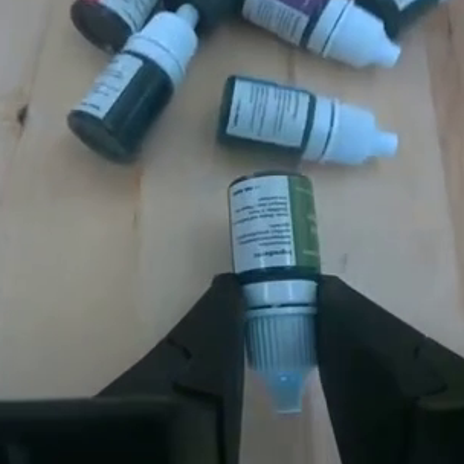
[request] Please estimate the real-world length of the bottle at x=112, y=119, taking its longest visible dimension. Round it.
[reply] In the real world, the longest dimension of the bottle at x=112, y=119 is about 5cm.
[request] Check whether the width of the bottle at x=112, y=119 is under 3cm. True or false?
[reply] True.
